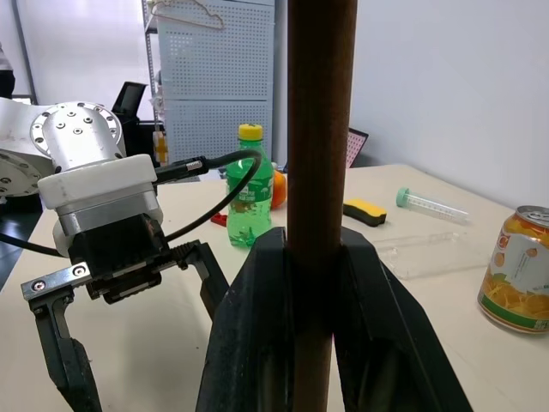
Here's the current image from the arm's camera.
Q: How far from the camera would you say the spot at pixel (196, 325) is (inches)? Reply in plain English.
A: The distance from the camera to the spot at pixel (196, 325) is 12.5 in.
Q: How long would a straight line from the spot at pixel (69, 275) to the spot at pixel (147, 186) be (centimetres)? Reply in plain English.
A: The 3D distance between the spot at pixel (69, 275) and the spot at pixel (147, 186) comes to 6.9 cm.
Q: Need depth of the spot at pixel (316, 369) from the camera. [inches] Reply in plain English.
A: The distance from the camera to the spot at pixel (316, 369) is 3.4 in.
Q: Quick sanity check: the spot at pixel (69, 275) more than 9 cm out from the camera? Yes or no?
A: yes
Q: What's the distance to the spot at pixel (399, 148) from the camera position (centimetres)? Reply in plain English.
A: From the viewpoint of this photo, the spot at pixel (399, 148) is 88.4 cm away.
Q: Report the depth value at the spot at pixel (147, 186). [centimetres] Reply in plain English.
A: The distance between the lens and the spot at pixel (147, 186) is 16.6 cm.
